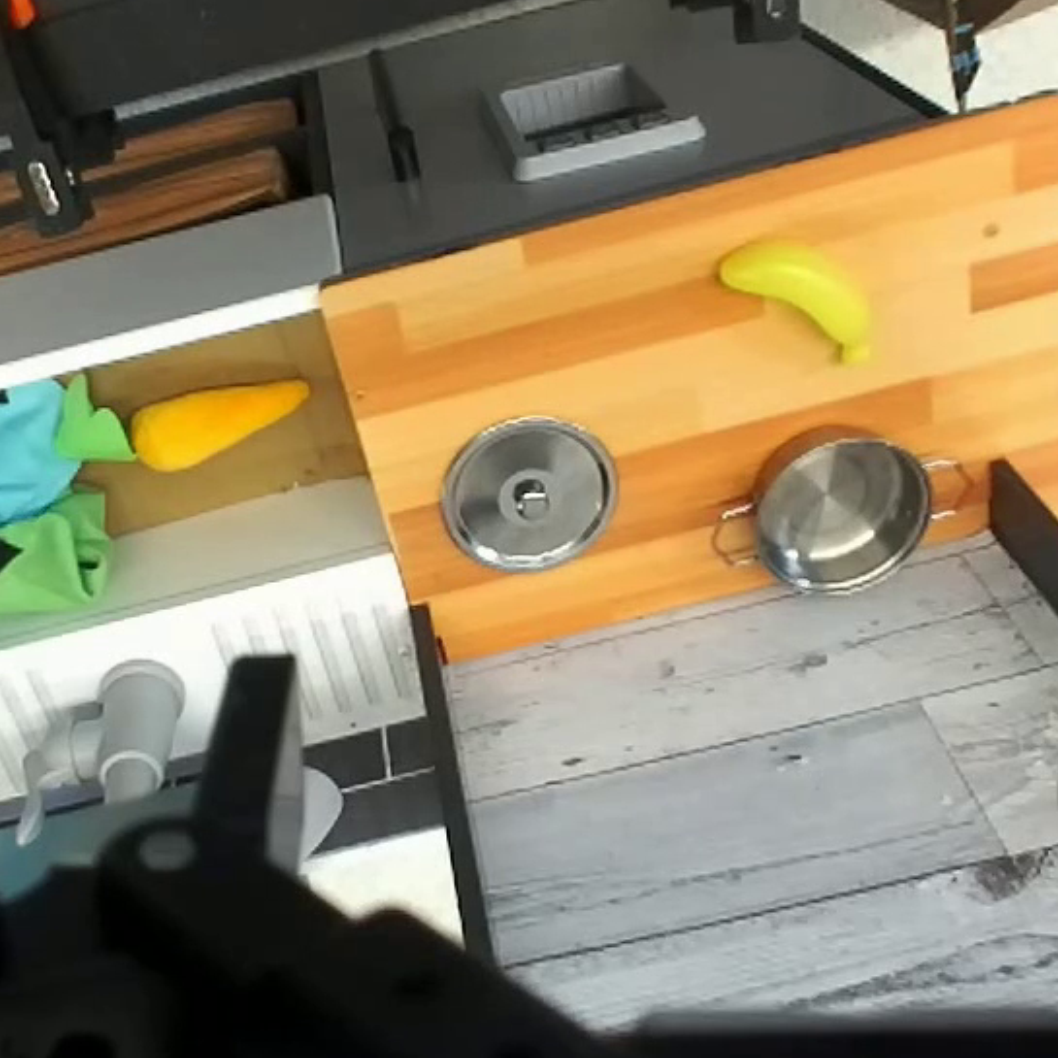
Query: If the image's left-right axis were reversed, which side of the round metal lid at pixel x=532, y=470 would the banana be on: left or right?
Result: Left
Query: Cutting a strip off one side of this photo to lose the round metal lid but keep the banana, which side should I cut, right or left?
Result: Left
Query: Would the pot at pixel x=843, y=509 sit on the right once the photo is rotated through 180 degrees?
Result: No
